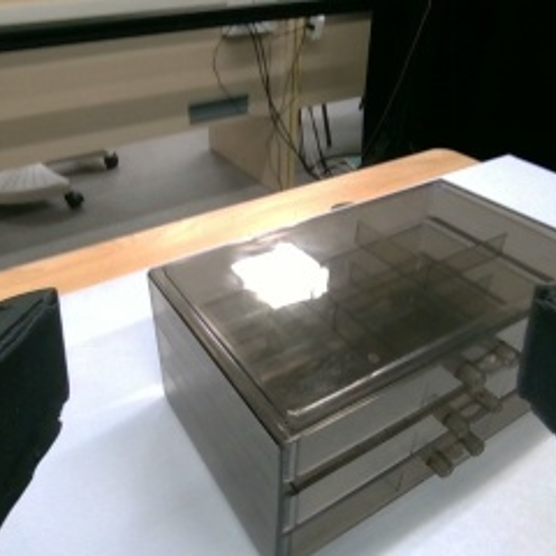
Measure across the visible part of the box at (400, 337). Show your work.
True size ≈ 16.6 cm
Edges: (331, 214), (469, 459)
Size in pixels = √((469 - 331)² + (459 - 214)²) = 281 px
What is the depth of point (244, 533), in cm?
25.9
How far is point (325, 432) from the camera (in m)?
0.197
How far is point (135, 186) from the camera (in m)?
1.913
